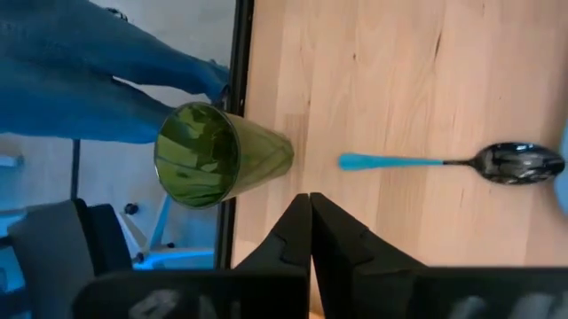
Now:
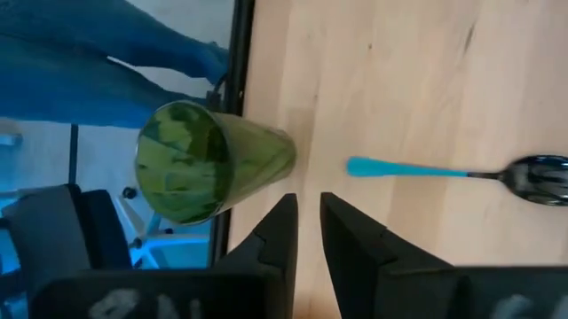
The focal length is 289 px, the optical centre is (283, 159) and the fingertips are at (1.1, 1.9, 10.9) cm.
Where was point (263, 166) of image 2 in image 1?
[263, 160]
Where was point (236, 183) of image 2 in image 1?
[241, 173]
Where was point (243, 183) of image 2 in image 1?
[246, 173]
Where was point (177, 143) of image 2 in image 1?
[190, 143]
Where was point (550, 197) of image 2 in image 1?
[511, 177]
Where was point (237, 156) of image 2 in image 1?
[242, 148]
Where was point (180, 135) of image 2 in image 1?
[193, 134]
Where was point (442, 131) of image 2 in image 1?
[420, 126]
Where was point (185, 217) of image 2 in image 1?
[196, 203]
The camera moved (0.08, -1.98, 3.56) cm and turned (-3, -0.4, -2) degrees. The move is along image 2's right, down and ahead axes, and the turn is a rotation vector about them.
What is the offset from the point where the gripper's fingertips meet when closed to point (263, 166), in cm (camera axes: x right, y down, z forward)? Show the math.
Same point in image 1: (263, 160)
Lens distortion: small
Corrected for the turn = (263, 160) rotated by (3, 0.4, 2) degrees = (265, 144)
Parallax in y = 144 − 166 = -22 px
Pixels from centre = 144 − 159 = -15 px
Depth = (focal length × move down − pixels from centre × move ahead) ÷ parallax = (289 × (-1.98) − (-15) × 3.56) ÷ (-22) = (-572.22 − (-53.4)) ÷ (-22) = -518.82 ÷ (-22) = 23.6 cm
Right of the camera = (x − centre x) × depth ÷ focal length = (263 − 283) × 23.6 ÷ 289 = -1.6 cm
Down from the camera = (y − centre y) × depth ÷ focal length = (166 − 159) × 23.6 ÷ 289 = 0.6 cm
Offset = (right, down, depth) − fingertips = (-1.6, 0.6, 23.6) − (1.1, 1.9, 10.9) = (-2.7, -1.3, 12.7) cm
Would closing now pinch that exact spot? no
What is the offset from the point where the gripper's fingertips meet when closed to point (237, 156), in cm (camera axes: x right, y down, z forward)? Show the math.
Same point in image 1: (242, 148)
Lens distortion: small
Corrected for the turn = (242, 148) rotated by (3, 0.4, 2) degrees = (245, 131)
Parallax in y = 131 − 156 = -25 px
Pixels from centre = 131 − 159 = -28 px
Depth = (focal length × move down − pixels from centre × move ahead) ÷ parallax = (289 × (-1.98) − (-28) × 3.56) ÷ (-25) = (-572.22 − (-99.68)) ÷ (-25) = -472.54 ÷ (-25) = 18.9 cm
Right of the camera = (x − centre x) × depth ÷ focal length = (237 − 283) × 18.9 ÷ 289 = -3.0 cm
Down from the camera = (y − centre y) × depth ÷ focal length = (156 − 159) × 18.9 ÷ 289 = -0.2 cm
Offset = (right, down, depth) − fingertips = (-3.0, -0.2, 18.9) − (1.1, 1.9, 10.9) = (-4.1, -2.1, 8.0) cm
Would closing now pinch that exact spot? no
